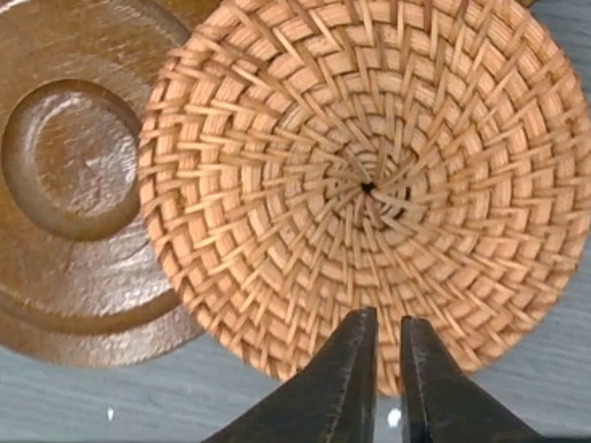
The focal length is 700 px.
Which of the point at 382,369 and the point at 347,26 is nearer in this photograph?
the point at 347,26

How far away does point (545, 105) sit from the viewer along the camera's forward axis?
154mm

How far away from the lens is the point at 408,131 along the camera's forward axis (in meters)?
0.16

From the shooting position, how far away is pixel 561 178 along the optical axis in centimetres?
16.1

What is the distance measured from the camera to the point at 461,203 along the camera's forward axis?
0.16 m

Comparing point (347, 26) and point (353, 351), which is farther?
point (347, 26)

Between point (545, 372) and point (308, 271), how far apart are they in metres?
0.07

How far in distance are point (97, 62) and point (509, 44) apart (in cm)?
10.1

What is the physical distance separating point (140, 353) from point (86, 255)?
2.9cm

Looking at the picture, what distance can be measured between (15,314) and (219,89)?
0.09 metres

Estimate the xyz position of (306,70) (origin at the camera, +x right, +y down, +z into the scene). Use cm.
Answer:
(0.3, -3.3, 15.7)

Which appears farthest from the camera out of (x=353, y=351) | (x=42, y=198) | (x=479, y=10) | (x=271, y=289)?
(x=42, y=198)

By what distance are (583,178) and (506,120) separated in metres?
0.02

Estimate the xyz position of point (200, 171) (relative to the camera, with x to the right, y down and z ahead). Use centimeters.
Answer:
(-2.1, -1.1, 16.4)

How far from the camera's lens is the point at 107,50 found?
0.596 ft

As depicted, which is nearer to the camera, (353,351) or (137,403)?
(353,351)

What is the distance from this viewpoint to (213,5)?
0.563ft

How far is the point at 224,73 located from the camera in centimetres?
15.8

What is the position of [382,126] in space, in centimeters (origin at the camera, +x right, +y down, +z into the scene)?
(2.0, -2.2, 15.9)

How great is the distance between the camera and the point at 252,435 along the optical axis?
0.08 metres

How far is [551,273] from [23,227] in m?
0.14

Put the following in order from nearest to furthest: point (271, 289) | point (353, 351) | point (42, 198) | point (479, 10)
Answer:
point (353, 351), point (479, 10), point (271, 289), point (42, 198)

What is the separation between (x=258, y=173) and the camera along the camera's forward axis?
0.16 m
